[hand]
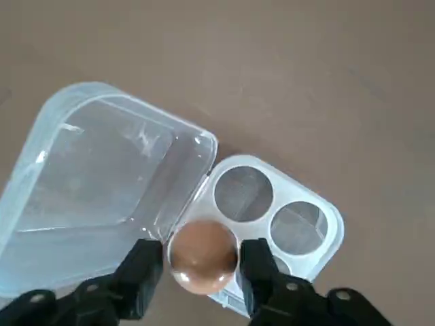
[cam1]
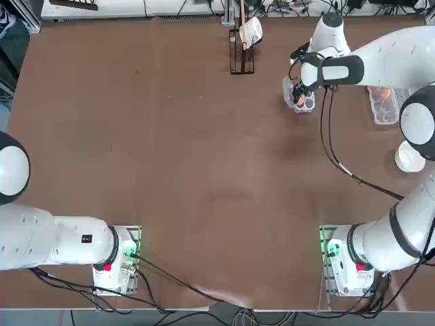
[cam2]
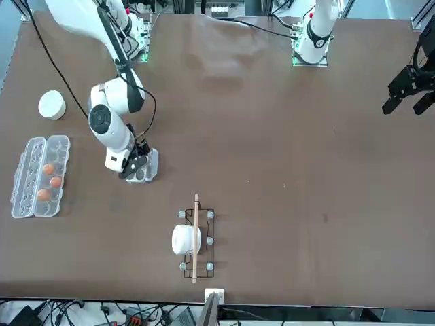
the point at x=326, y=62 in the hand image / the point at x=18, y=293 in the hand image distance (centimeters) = 22.6
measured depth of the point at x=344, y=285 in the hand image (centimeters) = 22.5
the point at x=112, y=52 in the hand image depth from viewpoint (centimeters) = 19.6
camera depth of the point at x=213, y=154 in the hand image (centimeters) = 16.8
